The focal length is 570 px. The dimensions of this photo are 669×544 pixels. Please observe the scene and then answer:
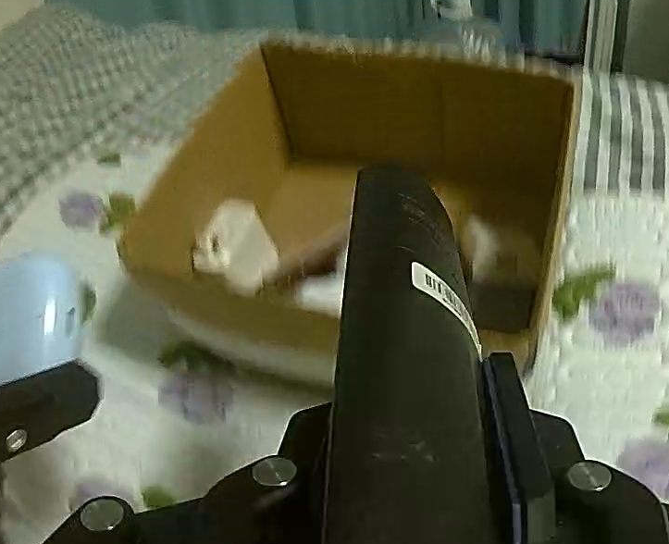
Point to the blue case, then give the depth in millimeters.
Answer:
[18, 320], 154 millimeters

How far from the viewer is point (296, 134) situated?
43.2 cm

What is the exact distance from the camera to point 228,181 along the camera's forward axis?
374mm

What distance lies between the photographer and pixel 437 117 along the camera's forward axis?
37.3 cm

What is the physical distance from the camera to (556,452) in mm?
85

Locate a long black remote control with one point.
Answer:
(409,427)

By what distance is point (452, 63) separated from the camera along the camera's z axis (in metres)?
0.33

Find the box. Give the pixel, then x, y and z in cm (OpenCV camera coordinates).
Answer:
(209, 186), at (-8.1, -5.3, 35.7)

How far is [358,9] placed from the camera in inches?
73.97

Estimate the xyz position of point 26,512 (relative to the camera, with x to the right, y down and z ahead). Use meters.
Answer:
(-0.186, 0.143, 0.281)

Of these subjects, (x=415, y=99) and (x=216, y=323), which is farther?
(x=415, y=99)

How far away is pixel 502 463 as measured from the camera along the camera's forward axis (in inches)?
3.33

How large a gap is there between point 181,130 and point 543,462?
19.29 inches

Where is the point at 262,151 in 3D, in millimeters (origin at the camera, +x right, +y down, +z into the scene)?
(-53, -86, 406)

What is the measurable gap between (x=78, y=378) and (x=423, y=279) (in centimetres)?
10.3

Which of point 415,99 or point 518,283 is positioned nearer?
point 518,283

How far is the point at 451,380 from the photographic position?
0.10 meters

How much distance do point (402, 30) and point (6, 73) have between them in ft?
6.03
